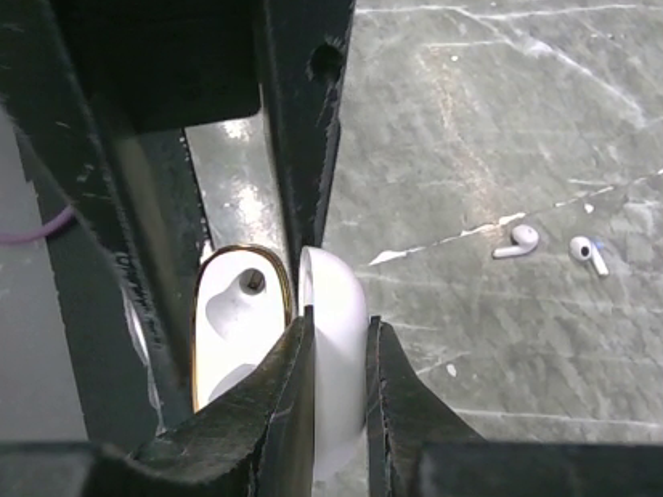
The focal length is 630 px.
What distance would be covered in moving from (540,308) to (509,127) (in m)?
0.128

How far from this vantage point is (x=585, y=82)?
1.420 feet

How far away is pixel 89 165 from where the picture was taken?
13.6 cm

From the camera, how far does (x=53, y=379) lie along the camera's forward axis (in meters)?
0.454

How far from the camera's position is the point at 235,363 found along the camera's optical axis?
0.490 ft

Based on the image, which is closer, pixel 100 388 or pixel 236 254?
pixel 236 254

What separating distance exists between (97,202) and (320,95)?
0.054 metres

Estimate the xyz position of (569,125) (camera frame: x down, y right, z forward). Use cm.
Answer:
(-8.5, 16.4, 42.9)

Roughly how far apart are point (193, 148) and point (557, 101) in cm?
26.4

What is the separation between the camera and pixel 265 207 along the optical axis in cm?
45.5

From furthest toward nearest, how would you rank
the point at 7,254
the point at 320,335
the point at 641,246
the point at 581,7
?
1. the point at 7,254
2. the point at 581,7
3. the point at 641,246
4. the point at 320,335

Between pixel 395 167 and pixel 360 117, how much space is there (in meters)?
0.046

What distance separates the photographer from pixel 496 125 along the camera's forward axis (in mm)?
437

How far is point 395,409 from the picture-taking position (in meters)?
0.091

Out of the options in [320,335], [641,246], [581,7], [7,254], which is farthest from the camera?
[7,254]

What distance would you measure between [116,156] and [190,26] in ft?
0.124

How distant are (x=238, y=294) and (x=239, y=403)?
0.190ft

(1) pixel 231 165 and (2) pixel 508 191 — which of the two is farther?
(1) pixel 231 165

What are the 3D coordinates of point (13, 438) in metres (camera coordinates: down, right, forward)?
(0.134, -0.223, 0.451)

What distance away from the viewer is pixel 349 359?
13.6cm

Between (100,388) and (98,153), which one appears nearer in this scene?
(98,153)

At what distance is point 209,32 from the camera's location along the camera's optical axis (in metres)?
0.156

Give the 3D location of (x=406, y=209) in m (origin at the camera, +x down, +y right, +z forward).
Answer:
(-0.027, 0.053, 0.437)
